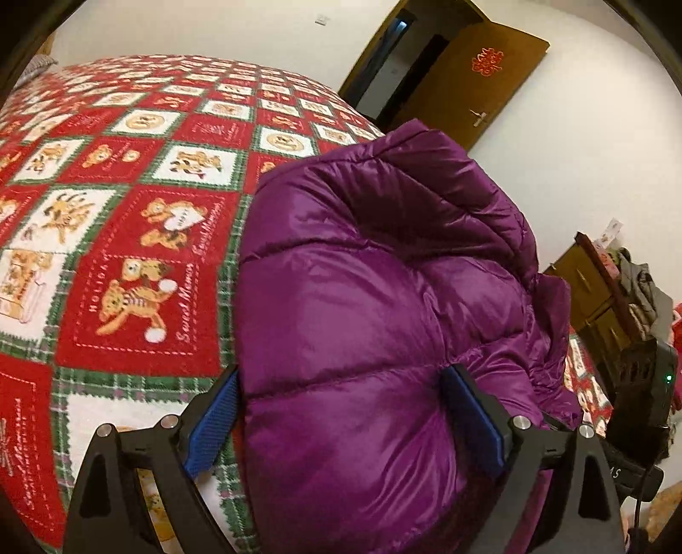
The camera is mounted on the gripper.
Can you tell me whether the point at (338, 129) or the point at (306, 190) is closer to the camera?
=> the point at (306, 190)
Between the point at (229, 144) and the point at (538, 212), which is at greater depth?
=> the point at (538, 212)
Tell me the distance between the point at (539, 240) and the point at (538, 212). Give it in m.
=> about 0.180 m
